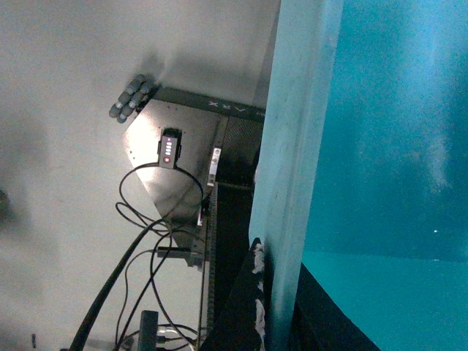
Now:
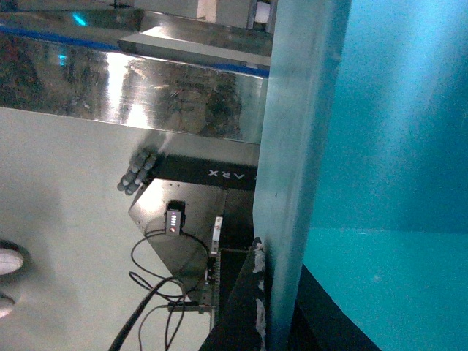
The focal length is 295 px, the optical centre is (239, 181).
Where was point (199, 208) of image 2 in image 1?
[197, 138]
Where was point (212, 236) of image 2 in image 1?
[208, 170]
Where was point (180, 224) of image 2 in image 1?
[176, 154]
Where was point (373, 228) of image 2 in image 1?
out of view
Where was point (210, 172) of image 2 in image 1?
[210, 103]
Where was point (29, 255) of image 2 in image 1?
[7, 200]
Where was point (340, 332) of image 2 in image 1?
on the gripper
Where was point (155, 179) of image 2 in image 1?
[151, 100]
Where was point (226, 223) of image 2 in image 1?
[224, 157]
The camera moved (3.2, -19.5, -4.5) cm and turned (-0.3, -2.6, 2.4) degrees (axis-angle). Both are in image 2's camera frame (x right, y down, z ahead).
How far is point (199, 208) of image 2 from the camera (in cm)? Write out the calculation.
Same point in image 1: (197, 138)
Lens distortion: small
Corrected for the turn = (197, 138) rotated by (0.3, 2.6, -2.4) degrees = (209, 138)
Shift in y = 138 - 208 = -70 px
Pixels from centre = 138 - 181 = -43 px
Depth = (focal length * move down - pixels from centre * move ahead) / shift = (295 * (-19.5) - (-43) * (-4.5)) / (-70) = (-5752.5 - 193.5) / (-70) = -5946 / (-70) = 84.9 cm
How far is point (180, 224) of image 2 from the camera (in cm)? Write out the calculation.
Same point in image 1: (176, 154)
Lens distortion: small
Corrected for the turn = (176, 154) rotated by (0.3, 2.6, -2.4) degrees = (189, 155)
Shift in y = 155 - 224 = -69 px
Pixels from centre = 155 - 181 = -26 px
Depth = (focal length * move down - pixels from centre * move ahead) / shift = (295 * (-19.5) - (-26) * (-4.5)) / (-69) = (-5752.5 - 117) / (-69) = -5869.5 / (-69) = 85.1 cm
